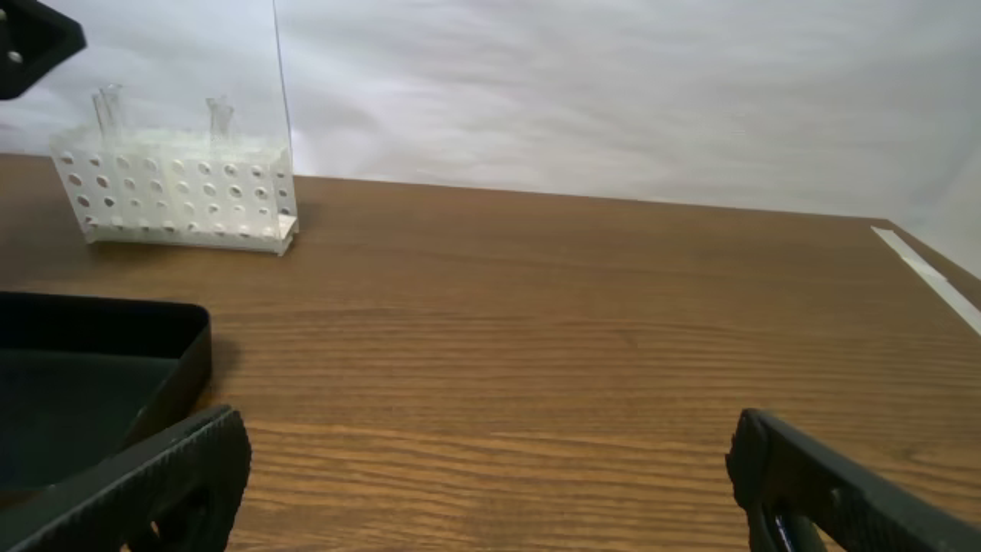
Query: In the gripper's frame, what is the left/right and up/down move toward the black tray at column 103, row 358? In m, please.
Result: Left: 0.263 m, down: 0.131 m.
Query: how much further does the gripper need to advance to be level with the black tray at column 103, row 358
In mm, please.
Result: 192 mm.
